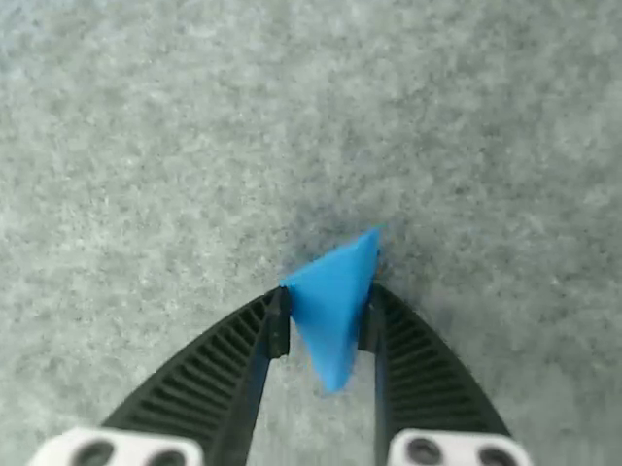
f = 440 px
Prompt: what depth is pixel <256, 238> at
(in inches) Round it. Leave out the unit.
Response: 5

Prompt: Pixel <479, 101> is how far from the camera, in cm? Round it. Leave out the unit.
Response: 11

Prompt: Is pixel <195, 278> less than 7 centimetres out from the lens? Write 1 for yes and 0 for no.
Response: 0

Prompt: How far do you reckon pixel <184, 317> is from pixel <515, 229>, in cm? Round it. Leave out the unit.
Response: 10

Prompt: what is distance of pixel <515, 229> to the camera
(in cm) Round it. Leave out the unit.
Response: 11

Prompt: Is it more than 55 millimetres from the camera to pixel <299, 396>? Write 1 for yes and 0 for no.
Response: 1

